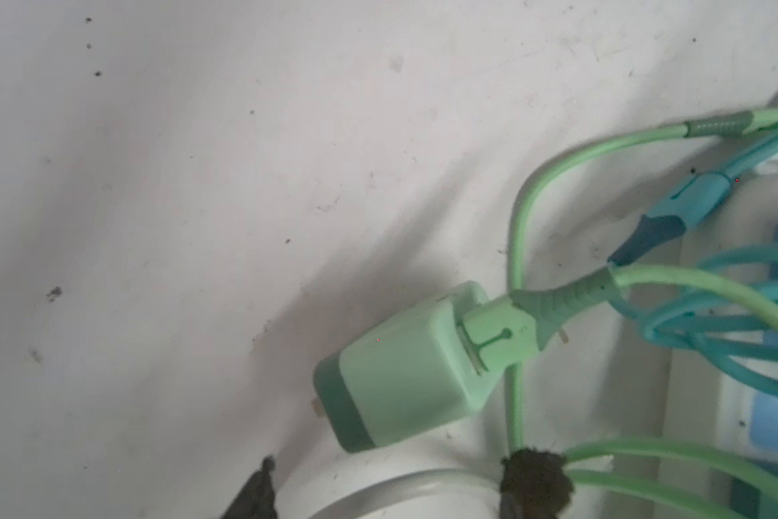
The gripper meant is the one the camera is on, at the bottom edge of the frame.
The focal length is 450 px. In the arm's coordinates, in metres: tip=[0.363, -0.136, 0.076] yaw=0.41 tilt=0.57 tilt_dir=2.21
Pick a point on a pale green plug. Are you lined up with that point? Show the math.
Pale green plug: pixel (404, 371)
Going straight down, the gripper lands at: (392, 447)
Error right in the picture ≈ 0.004 m
Error up in the picture ≈ 0.020 m
Picture right, in the arm's axes = (cos(yaw), sin(yaw)) = (cos(0.41), sin(0.41)) = (0.917, 0.399)
Picture up, in the arm's axes = (-sin(yaw), cos(yaw)) = (-0.399, 0.917)
Move = error right · picture right + error up · picture up = 0.004 · (0.917, 0.399) + 0.020 · (-0.399, 0.917) = (-0.004, 0.020) m
Goal = tip + move = (0.363, -0.136) + (-0.004, 0.020) = (0.359, -0.116) m
Distance to move = √((-0.004)² + 0.020²) = 0.02040 m
Lined up (within 0.02 m)? 0.02040 ≥ 0.02, so no
